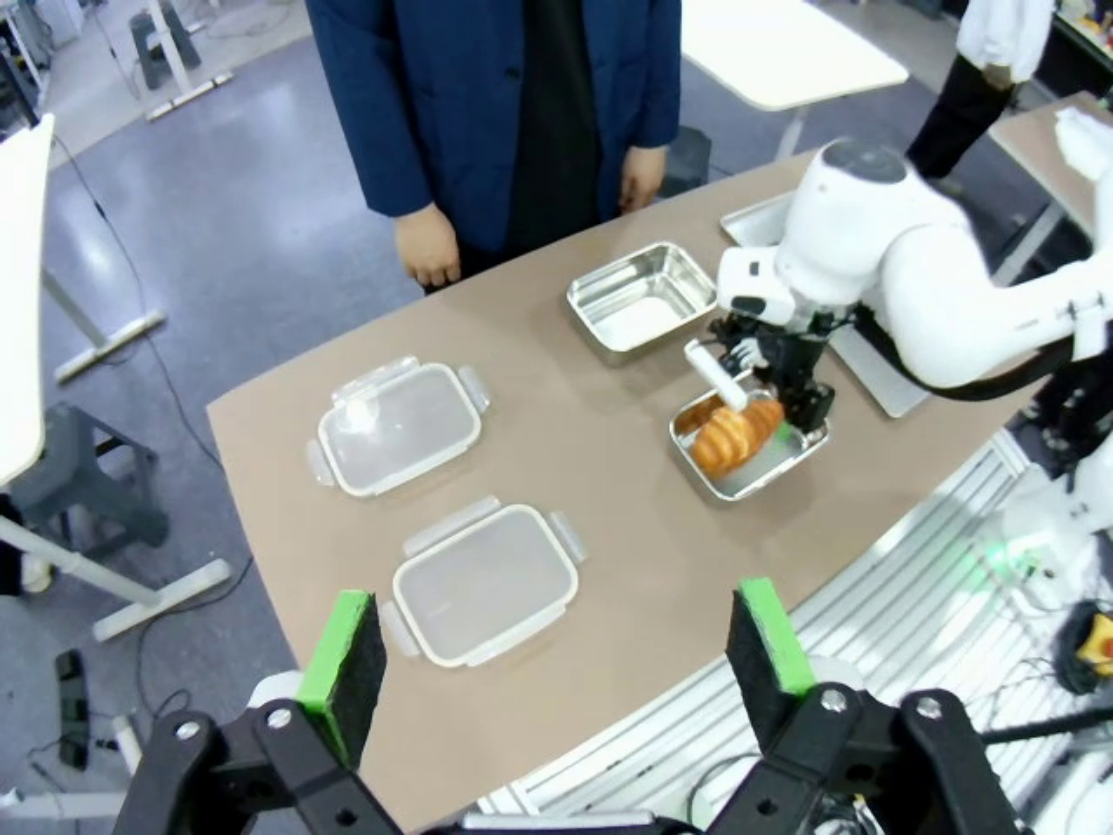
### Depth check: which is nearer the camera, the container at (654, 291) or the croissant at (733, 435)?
the croissant

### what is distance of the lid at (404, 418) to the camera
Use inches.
30.1 inches

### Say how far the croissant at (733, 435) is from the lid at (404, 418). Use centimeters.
39.8 centimeters

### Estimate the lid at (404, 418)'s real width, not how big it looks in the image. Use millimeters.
190 millimeters

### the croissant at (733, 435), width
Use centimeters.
7.4 centimeters

